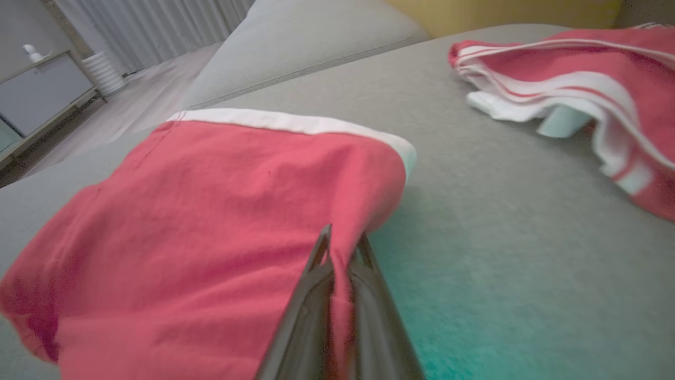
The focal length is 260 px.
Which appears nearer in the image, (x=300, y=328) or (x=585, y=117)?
(x=300, y=328)

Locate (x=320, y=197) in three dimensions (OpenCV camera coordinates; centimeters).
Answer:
(-0.7, -0.6, 11.1)

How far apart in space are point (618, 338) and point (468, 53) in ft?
0.641

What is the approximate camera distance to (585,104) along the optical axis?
0.420 ft

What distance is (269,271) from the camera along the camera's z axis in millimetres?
103

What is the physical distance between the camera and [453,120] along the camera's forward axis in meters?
0.188

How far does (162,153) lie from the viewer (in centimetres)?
13.4

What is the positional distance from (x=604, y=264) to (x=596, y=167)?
6.1 cm

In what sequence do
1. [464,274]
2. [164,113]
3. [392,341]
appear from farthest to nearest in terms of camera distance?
[164,113], [464,274], [392,341]

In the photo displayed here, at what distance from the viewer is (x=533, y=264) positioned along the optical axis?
11.3 cm

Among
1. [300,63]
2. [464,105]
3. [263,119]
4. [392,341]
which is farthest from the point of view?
[300,63]

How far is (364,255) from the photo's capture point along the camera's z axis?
0.284 feet

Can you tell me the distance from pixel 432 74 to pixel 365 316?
0.837ft

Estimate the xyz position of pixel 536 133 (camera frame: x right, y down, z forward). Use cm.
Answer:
(12.5, -4.9, 16.1)

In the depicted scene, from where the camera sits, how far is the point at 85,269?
106 mm

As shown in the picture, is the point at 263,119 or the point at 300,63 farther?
the point at 300,63

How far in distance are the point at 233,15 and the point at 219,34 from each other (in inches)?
11.14

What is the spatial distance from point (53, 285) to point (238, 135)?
4.02 inches

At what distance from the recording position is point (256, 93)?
12.96 inches

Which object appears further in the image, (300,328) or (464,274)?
(464,274)

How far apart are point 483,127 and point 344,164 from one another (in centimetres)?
12.2

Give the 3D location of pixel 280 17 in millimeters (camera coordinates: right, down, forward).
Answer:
(-169, -574, 757)

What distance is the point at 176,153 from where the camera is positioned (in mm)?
128
